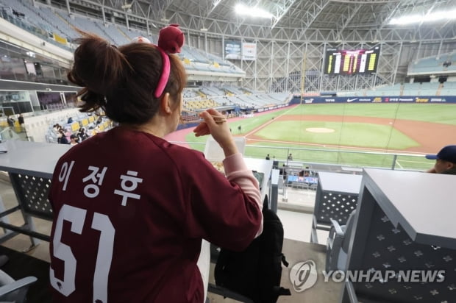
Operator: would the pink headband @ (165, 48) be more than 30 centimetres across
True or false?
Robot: False.
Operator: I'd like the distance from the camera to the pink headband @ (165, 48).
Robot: Approximately 65.4 centimetres.
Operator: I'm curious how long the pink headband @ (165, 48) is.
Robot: I'd say 19.0 centimetres.
